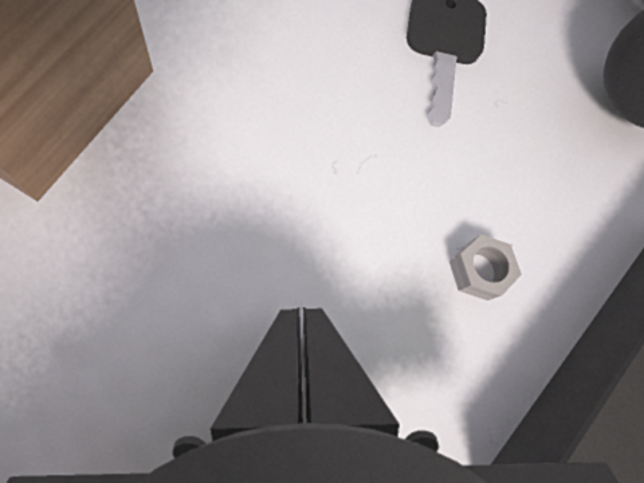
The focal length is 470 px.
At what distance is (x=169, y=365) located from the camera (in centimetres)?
12.2

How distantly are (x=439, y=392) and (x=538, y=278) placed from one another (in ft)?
0.159

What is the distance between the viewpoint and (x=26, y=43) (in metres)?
0.096

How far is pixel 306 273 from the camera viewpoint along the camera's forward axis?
0.136 m

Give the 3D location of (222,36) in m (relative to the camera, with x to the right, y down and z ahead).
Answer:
(-0.034, -0.069, 0.156)

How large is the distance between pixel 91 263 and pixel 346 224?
0.074 metres

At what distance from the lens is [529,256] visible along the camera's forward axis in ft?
0.489

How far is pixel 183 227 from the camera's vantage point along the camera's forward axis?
0.134 meters

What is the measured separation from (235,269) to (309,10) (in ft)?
0.320

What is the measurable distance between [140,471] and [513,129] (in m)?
0.154

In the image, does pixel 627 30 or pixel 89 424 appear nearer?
pixel 89 424

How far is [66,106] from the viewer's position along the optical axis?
11.8 centimetres

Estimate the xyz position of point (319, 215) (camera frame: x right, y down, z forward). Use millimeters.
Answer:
(-1, -8, 142)

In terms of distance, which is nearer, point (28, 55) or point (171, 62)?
point (28, 55)

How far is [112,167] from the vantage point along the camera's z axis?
5.33 inches

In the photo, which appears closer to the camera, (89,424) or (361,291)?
(89,424)

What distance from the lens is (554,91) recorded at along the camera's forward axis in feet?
0.561
